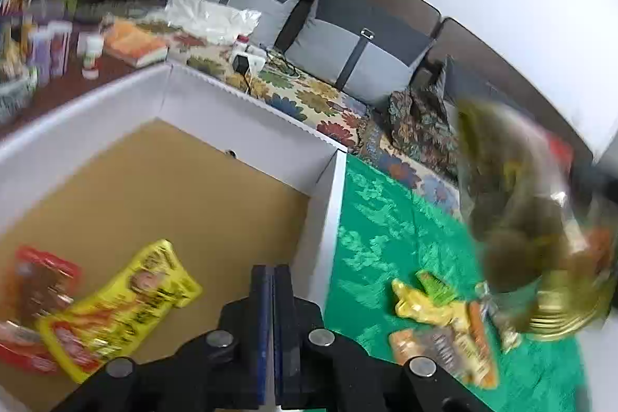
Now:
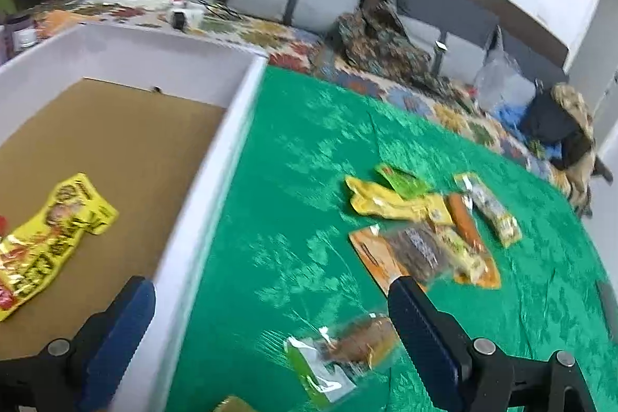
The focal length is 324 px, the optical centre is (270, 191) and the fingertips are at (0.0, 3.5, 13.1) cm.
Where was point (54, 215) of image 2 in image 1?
[140, 283]
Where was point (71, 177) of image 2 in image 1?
[156, 243]
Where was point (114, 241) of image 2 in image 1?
[198, 319]
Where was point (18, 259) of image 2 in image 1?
[100, 322]
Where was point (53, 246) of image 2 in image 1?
[138, 315]
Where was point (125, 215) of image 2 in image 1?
[206, 291]
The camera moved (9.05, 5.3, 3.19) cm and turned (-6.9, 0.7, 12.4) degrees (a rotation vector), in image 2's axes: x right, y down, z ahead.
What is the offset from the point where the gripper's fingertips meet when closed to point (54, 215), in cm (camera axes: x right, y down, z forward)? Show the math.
In image 1: (140, 283)
Lens distortion: too large to triangulate
Estimated depth ~ 24.3 cm
Right of the camera ~ -19.5 cm
Down from the camera ~ 2.2 cm
Offset = (right, down, depth) - fingertips = (-19.5, 2.2, 24.3) - (0.0, 3.5, 13.1) = (-19.5, -1.3, 11.2) cm
Between the fingers? no
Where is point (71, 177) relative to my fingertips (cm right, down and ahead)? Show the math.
In image 1: (156, 243)
Lens distortion: too large to triangulate
Estimated depth ~ 27.4 cm
Right of the camera ~ -19.6 cm
Down from the camera ~ -1.4 cm
Offset = (right, down, depth) - fingertips = (-19.6, -1.4, 27.4) - (0.0, 3.5, 13.1) = (-19.6, -4.9, 14.3) cm
Between the fingers? no
